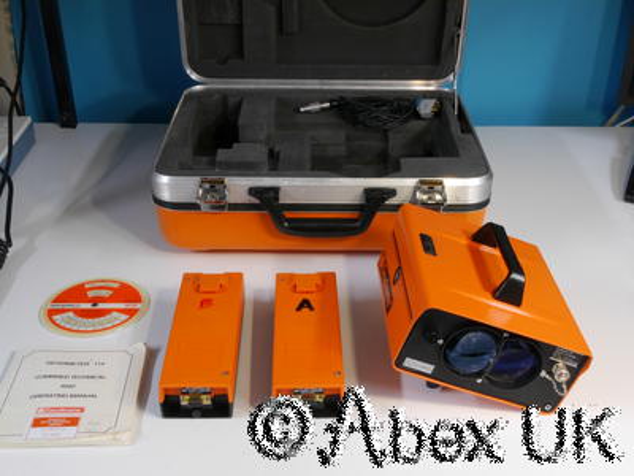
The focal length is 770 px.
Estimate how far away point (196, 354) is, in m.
0.854
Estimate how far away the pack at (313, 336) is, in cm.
92.6
